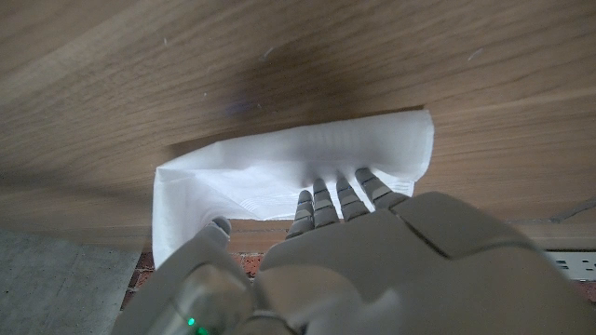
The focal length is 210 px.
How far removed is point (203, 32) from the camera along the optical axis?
0.321 feet

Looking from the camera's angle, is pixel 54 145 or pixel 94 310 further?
pixel 94 310

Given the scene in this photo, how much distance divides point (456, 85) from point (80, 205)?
528 millimetres

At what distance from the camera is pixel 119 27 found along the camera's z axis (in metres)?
0.099

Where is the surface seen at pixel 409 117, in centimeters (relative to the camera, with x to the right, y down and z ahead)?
(7.3, -3.2, 13.0)

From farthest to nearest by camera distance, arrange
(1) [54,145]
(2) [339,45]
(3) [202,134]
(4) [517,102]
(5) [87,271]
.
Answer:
(5) [87,271] > (1) [54,145] > (3) [202,134] > (4) [517,102] > (2) [339,45]

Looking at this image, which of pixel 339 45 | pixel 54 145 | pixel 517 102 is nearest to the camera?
pixel 339 45

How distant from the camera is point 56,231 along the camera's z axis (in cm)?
60.2

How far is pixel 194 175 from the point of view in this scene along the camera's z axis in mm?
177

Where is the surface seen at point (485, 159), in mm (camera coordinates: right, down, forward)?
(157, -10, 168)

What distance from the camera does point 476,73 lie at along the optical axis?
0.346ft

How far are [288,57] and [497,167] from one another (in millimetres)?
199

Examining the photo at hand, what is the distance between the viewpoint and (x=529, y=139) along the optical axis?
0.473 ft

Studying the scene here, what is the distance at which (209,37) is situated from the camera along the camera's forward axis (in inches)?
3.93

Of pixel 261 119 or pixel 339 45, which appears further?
pixel 261 119

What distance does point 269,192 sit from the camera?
0.193 m

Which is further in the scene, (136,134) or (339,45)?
(136,134)

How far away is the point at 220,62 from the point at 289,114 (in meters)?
0.050

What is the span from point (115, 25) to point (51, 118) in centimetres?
12.3

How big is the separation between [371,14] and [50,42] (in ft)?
0.523

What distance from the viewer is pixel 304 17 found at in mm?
89

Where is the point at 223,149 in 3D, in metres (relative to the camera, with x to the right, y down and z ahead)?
(-0.054, -0.017, 0.160)

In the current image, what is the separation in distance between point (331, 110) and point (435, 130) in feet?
0.245
